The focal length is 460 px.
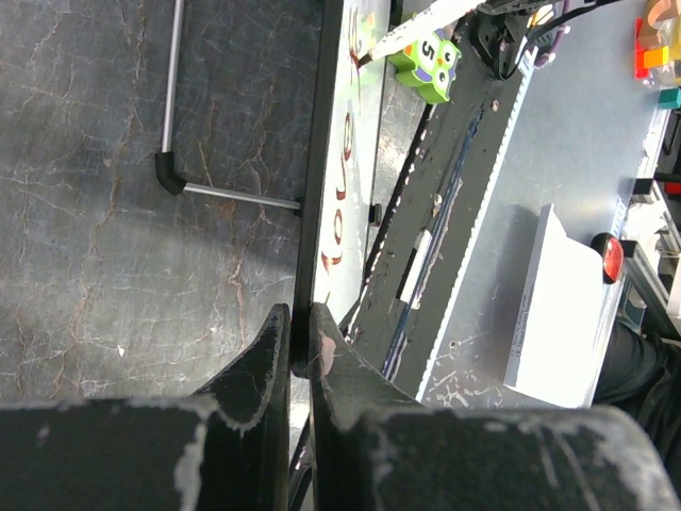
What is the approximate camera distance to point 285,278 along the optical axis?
1.078 feet

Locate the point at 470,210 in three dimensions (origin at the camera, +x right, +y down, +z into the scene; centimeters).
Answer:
(13.0, -4.5, 47.3)

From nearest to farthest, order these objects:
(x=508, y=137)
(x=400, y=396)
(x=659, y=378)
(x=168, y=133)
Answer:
(x=400, y=396) < (x=168, y=133) < (x=508, y=137) < (x=659, y=378)

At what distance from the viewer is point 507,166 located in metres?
0.518

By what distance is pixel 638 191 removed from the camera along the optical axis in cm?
80.1

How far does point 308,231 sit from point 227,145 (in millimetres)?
175

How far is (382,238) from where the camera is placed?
1.297 feet

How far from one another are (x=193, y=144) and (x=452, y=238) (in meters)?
0.276

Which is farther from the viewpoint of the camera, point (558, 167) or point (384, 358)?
point (558, 167)

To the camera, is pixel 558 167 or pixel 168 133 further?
pixel 558 167

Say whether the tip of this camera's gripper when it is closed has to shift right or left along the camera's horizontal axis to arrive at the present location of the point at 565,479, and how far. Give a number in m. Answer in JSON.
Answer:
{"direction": "right", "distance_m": 0.028}

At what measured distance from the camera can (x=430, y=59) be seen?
1.258ft

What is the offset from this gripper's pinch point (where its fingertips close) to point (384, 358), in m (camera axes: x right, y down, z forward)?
(0.051, 0.072, 0.263)

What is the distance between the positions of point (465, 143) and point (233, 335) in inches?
11.66

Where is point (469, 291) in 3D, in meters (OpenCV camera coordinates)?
(0.134, 0.037, 0.492)

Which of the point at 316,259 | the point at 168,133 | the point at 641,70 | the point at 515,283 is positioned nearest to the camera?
the point at 316,259

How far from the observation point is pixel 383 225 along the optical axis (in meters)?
0.394

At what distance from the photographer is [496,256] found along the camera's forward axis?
0.521 metres

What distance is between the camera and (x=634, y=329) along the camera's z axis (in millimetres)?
979

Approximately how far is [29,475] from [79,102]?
245 mm

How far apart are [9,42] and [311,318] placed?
203mm

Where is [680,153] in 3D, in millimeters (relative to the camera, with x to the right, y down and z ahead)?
(1721, -517, 2456)

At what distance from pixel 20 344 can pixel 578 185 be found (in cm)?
66.3

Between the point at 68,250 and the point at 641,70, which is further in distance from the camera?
the point at 641,70

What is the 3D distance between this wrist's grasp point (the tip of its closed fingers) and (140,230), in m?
0.150

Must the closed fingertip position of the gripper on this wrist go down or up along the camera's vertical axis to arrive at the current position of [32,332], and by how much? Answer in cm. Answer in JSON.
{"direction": "down", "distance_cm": 2.0}

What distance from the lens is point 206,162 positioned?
278mm
